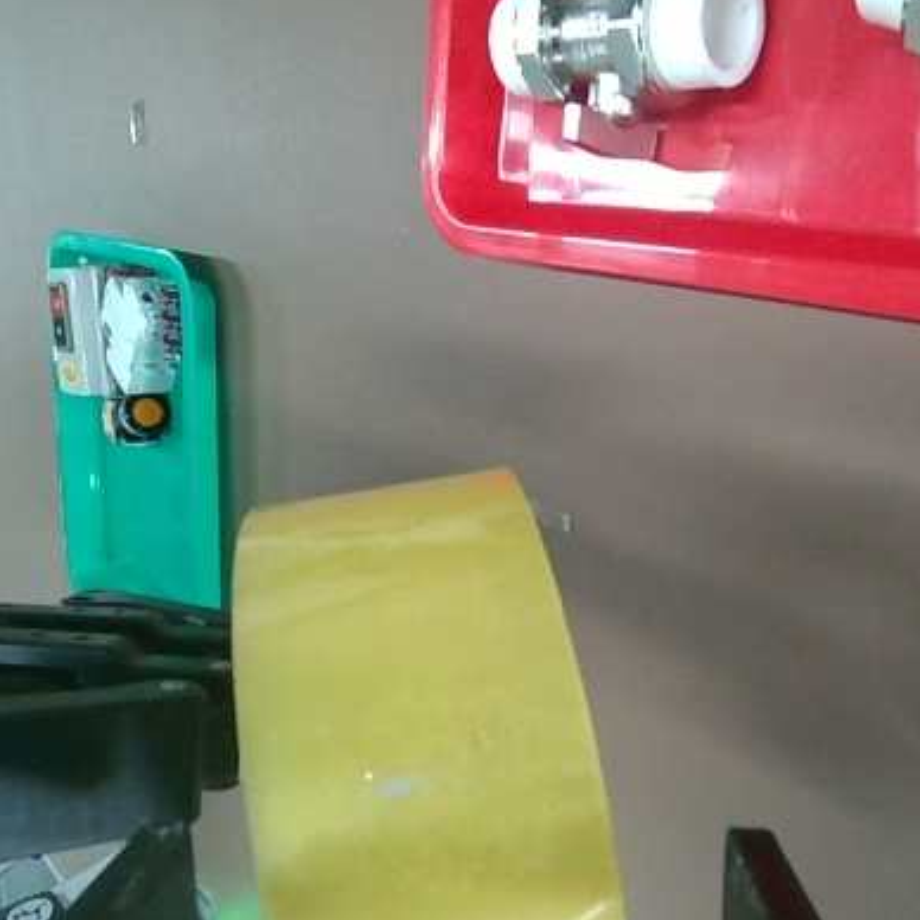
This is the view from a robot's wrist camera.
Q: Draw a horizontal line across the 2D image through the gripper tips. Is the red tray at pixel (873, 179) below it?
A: no
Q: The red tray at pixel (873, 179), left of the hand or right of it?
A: right
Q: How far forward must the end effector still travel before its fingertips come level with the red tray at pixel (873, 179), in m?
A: about 0.160 metres
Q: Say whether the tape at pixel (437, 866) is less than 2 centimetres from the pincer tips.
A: yes
